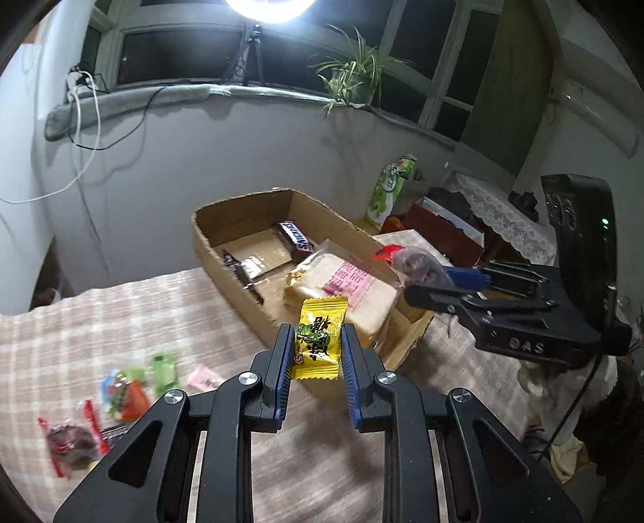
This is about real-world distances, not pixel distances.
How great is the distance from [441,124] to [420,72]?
1.689 feet

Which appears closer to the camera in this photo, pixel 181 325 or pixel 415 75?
pixel 181 325

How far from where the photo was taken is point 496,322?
101 mm

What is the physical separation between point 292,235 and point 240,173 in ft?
1.25

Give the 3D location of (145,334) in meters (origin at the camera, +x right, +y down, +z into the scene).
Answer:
(-0.161, 0.063, 0.186)

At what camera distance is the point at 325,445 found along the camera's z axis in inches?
6.31

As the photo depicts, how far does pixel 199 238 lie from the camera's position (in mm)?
223

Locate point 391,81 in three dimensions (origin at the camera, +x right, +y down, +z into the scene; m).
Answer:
(0.512, -1.299, 1.319)

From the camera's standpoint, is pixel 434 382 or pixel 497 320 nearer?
pixel 497 320

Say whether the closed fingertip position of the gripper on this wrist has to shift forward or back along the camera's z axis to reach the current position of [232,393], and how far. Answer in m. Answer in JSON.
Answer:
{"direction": "back", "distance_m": 0.066}

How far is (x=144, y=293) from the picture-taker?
0.22m

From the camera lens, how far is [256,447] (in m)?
0.15

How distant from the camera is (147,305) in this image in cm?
20.9

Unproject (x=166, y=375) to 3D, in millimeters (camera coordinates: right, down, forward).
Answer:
(-126, 89, 163)

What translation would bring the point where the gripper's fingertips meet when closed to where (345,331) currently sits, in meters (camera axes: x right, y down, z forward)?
(0.012, -0.007, -0.027)

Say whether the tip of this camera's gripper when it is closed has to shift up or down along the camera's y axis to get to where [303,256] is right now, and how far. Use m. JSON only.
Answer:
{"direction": "up", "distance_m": 0.048}

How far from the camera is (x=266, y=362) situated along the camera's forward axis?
85 mm

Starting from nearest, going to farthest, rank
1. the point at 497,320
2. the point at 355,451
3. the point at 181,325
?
the point at 497,320
the point at 355,451
the point at 181,325

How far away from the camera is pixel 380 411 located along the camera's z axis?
62mm

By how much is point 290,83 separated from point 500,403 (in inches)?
31.27

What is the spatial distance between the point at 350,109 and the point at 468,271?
0.63 metres

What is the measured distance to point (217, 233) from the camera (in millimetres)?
290

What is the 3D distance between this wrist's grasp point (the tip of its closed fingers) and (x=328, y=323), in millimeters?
18

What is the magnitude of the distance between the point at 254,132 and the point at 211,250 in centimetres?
46.2

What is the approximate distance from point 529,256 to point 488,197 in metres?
0.34

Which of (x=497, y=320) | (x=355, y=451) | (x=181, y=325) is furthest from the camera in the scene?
(x=181, y=325)

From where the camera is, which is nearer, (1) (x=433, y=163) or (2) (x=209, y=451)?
(2) (x=209, y=451)
